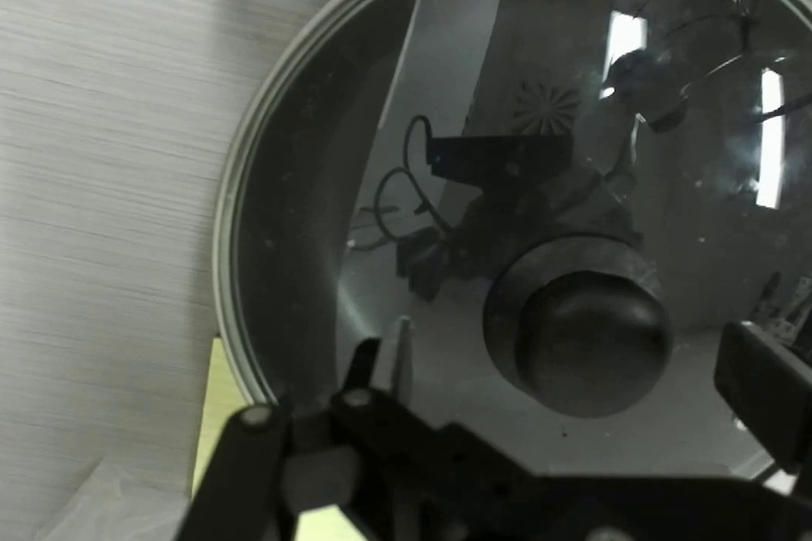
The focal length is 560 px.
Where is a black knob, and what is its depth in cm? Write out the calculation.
Pixel: (594, 324)
Endpoints: (518, 332), (667, 359)
Size in the image = sqrt((667 - 518)^2 + (359 - 332)^2) = 151 px
True size ≈ 4.5 cm
Depth = focal length * true size / size in the image = 560 * 4.5 / 151 = 16.7 cm
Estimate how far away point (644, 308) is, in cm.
16.4
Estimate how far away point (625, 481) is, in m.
0.096
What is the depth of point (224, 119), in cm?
30.4
